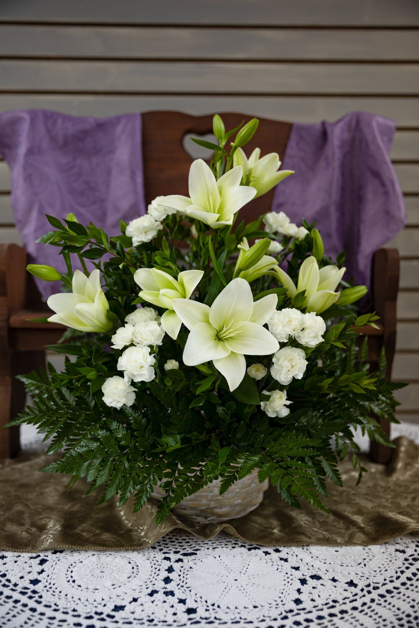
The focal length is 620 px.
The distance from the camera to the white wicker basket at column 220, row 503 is 40 in.
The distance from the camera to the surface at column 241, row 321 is 33 in.
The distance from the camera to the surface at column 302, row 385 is 40 in.
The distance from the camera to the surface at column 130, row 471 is 36 in.
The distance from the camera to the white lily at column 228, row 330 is 34 in.
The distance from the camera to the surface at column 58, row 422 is 39 in.
